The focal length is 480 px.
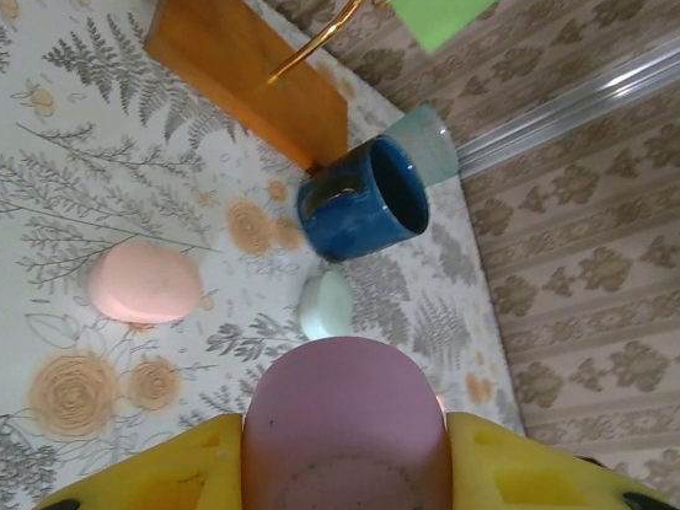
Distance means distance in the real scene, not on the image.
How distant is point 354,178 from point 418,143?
0.365 feet

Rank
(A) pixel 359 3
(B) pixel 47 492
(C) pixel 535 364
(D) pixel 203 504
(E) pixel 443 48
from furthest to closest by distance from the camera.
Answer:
(C) pixel 535 364 → (E) pixel 443 48 → (A) pixel 359 3 → (B) pixel 47 492 → (D) pixel 203 504

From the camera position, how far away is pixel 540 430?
2.291 ft

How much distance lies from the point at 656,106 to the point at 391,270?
49.6 cm

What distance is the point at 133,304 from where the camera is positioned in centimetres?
24.3

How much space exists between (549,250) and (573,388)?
21.1 centimetres

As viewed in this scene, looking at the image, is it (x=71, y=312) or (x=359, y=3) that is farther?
(x=359, y=3)

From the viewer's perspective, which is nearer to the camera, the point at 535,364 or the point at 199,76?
the point at 199,76

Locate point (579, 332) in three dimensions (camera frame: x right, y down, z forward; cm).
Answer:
(35.0, 11.3, 69.3)

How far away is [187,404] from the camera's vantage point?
27.4 cm

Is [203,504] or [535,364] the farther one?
[535,364]

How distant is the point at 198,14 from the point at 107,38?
0.084 m

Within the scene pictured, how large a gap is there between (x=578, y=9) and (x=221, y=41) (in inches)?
18.00

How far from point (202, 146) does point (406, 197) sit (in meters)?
0.184

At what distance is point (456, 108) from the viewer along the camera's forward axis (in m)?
0.742

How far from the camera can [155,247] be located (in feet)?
0.871

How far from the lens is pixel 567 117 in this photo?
2.473 feet

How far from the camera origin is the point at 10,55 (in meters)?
0.263

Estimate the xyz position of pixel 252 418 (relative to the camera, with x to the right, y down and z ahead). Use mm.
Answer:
(-15, 29, 83)

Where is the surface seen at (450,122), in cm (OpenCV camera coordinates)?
(17.8, -21.3, 77.4)

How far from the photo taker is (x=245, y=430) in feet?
0.271

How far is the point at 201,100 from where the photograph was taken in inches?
14.64

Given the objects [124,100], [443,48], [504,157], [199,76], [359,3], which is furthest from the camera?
[504,157]
